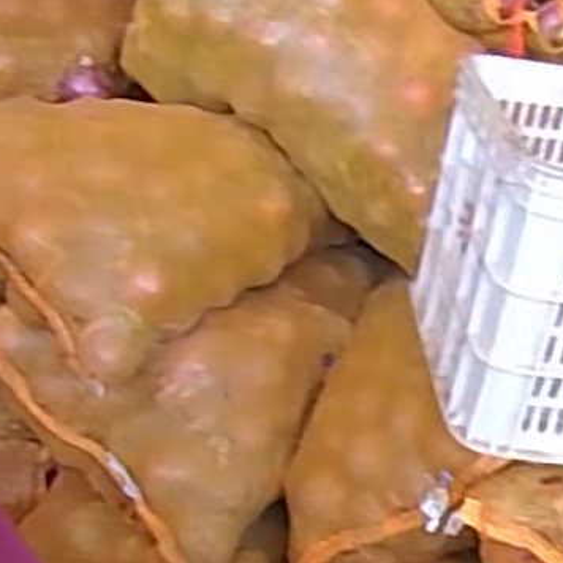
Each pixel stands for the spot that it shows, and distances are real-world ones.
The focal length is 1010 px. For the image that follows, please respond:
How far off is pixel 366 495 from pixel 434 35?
615mm

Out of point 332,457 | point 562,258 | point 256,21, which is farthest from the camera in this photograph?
point 256,21

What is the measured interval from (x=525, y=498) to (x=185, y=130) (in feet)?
2.055

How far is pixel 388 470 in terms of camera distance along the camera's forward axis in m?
1.088

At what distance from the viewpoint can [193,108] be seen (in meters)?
1.363

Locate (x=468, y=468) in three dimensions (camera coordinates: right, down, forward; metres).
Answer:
(0.195, 0.195, 1.045)

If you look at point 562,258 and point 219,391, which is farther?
point 219,391

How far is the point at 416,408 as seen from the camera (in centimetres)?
109.7

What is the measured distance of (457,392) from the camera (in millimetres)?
934

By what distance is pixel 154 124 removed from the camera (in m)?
1.285

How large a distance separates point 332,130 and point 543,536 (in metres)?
0.570

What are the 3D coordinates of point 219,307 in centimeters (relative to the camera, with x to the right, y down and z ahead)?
(-7.7, 3.2, 125.6)

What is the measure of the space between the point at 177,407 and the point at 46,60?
1.857 ft

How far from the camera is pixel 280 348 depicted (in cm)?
126.2

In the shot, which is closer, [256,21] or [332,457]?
[332,457]

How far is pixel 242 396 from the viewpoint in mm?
1211

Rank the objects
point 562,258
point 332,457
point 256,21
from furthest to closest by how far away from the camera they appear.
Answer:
point 256,21, point 332,457, point 562,258

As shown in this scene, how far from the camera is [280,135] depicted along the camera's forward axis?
4.375 ft

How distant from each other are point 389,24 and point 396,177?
197 mm

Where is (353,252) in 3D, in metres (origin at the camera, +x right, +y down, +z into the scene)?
(0.112, -0.045, 1.578)

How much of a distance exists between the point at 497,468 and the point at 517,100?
40.4 centimetres

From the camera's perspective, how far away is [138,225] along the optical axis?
1169 mm
